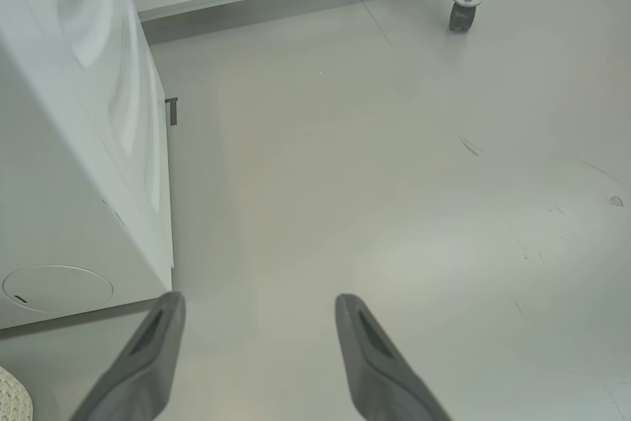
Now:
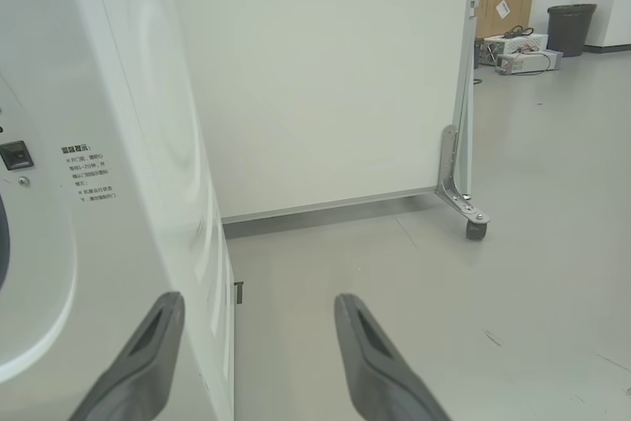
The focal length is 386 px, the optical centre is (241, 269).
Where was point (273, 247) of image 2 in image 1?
[213, 51]
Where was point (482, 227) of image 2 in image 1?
[469, 12]
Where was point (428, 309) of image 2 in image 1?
[398, 117]
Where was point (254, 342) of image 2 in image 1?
[193, 169]
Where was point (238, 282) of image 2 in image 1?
[170, 98]
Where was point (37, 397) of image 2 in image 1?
out of view
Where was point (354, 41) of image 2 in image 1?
out of view
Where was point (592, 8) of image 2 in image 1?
out of view
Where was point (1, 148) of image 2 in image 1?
out of view
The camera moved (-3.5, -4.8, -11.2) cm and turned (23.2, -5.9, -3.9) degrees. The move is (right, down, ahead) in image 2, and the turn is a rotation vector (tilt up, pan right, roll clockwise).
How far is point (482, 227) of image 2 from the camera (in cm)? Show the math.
Match in image 1: (469, 12)
Lens distortion: too large to triangulate
Depth ≈ 92.0 cm
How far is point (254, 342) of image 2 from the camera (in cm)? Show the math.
Match in image 1: (193, 169)
Lens distortion: small
Without the rotation = (193, 169) rotated by (-23.2, 5.9, 3.9) degrees = (236, 326)
Parallax in x = 236 - 254 = -18 px
Pixels from centre = 236 - 241 = -5 px
Depth = (focal length × move right - pixels from centre × move ahead) / parallax = (386 × (-3.5) - (-5) × (-11.2)) / (-18) = (-1351 - 56) / (-18) = -1407 / (-18) = 78.2 cm
